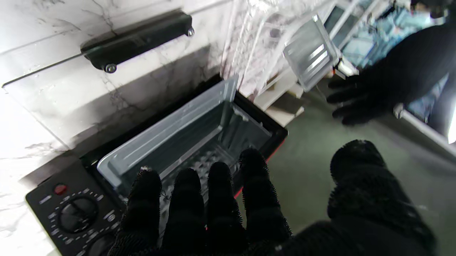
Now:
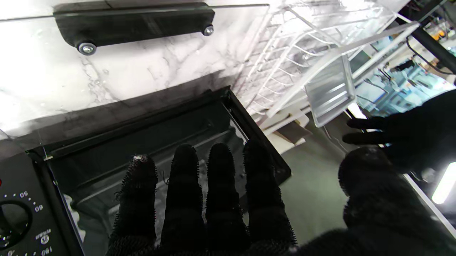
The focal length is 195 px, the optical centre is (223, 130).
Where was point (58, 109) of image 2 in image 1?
[92, 123]
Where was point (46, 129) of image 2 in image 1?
[86, 141]
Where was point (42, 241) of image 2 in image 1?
[109, 220]
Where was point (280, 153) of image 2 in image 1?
[283, 125]
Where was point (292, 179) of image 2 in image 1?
[299, 147]
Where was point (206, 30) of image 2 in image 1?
[189, 31]
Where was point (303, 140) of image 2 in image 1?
[302, 109]
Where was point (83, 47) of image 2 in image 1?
[108, 68]
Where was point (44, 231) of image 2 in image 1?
[109, 212]
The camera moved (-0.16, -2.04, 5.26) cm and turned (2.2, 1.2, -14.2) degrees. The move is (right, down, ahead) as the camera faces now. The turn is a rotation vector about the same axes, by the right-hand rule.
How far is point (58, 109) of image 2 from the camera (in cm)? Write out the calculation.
Same point in image 1: (92, 123)
Lens distortion: small
With the camera's turn undone = (92, 123) rotated by (-2.2, -1.2, 14.2) degrees = (91, 98)
Shift in x = 91 - 58 = 33 px
Pixels from centre = 91 - 223 = -132 px
Depth = (focal length * move right - pixels from centre * move ahead) / shift = (195 * (-0.16) - (-132) * 5.26) / 33 = (-31.2 - (-694.32)) / 33 = 663.12 / 33 = 20.1 cm
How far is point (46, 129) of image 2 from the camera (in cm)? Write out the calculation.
Same point in image 1: (86, 141)
Lens distortion: small
With the camera's turn undone = (86, 141) rotated by (-2.2, -1.2, 14.2) degrees = (80, 114)
Shift in x = 80 - 46 = 34 px
Pixels from centre = 80 - 223 = -143 px
Depth = (focal length * move right - pixels from centre * move ahead) / shift = (195 * (-0.16) - (-143) * 5.26) / 34 = (-31.2 - (-752.18)) / 34 = 720.98 / 34 = 21.2 cm
